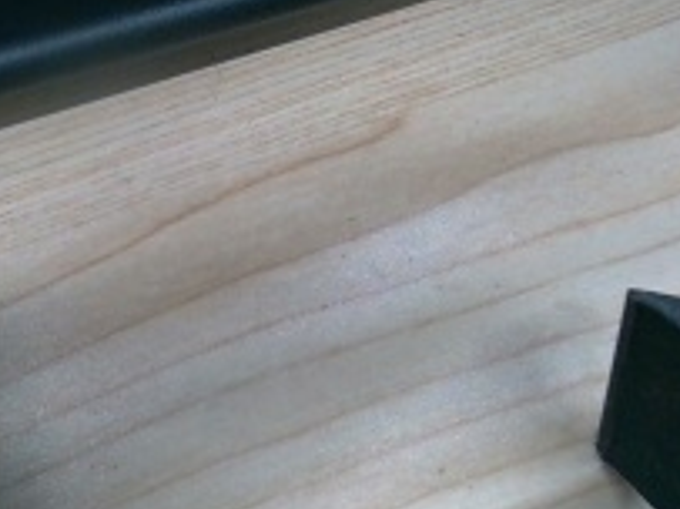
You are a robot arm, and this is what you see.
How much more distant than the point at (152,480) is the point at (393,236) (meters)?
0.024
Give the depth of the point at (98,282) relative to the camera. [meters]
0.101
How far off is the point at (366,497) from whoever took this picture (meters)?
0.095
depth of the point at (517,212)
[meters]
0.120
